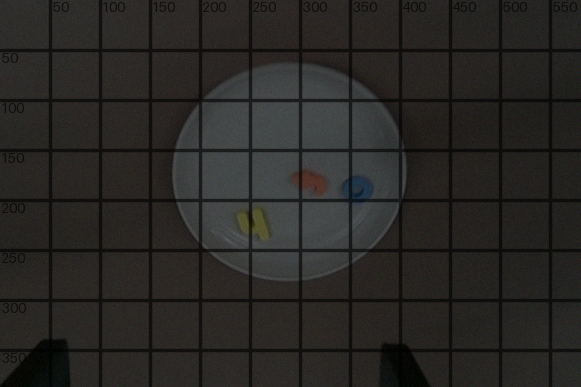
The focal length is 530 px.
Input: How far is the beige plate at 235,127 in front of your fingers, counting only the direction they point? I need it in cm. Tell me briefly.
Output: 29.9 cm forward.
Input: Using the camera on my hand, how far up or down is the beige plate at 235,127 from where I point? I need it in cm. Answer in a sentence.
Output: Nudge it 5.5 cm up.
